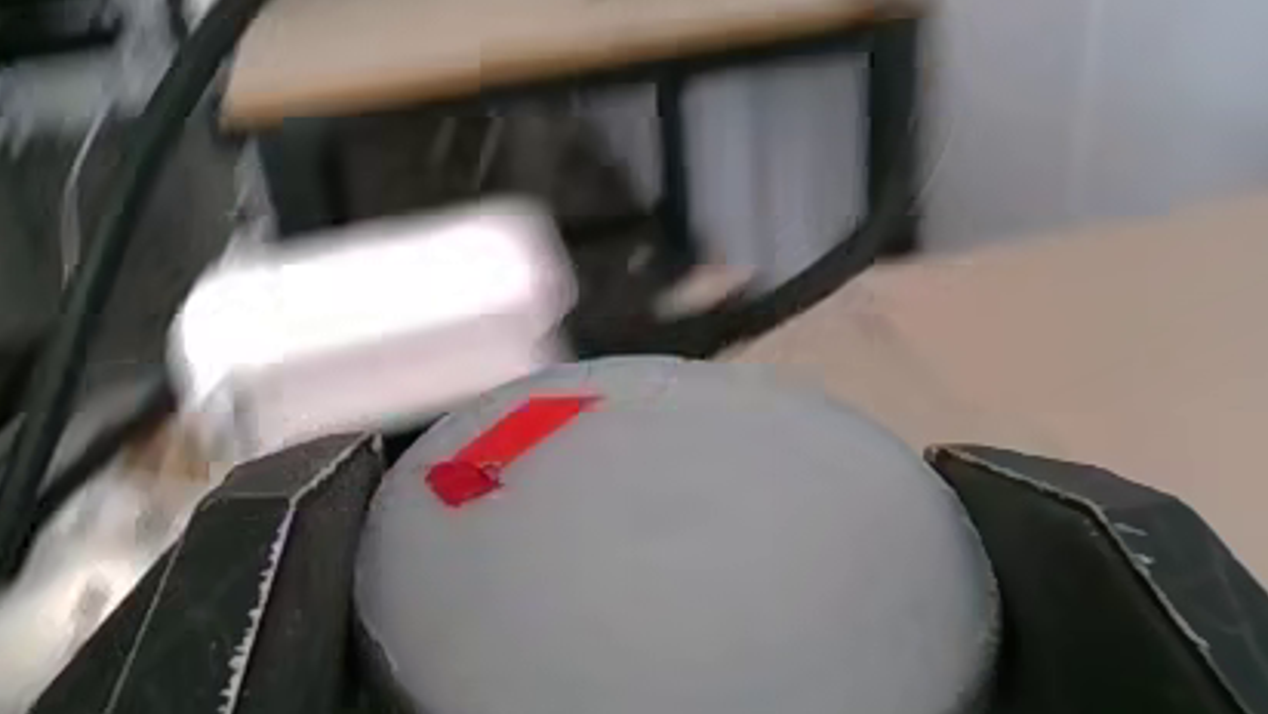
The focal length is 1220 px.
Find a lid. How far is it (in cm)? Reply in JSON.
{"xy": [678, 617], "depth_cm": 8.5}
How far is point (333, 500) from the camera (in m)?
0.089
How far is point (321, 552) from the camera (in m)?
0.085
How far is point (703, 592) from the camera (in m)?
0.087
